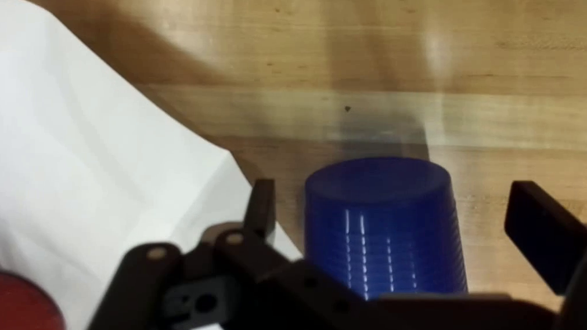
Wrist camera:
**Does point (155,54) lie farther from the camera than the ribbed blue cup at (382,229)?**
yes

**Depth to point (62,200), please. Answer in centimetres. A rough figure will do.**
It's 25 centimetres away.

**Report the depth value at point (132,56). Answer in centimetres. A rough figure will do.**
Somewhere near 21 centimetres.

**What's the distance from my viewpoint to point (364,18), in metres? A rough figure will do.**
Its depth is about 0.19 metres.

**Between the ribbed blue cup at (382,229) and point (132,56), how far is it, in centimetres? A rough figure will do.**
Just about 15 centimetres.

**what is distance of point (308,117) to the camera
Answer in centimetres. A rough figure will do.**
21 centimetres or so.

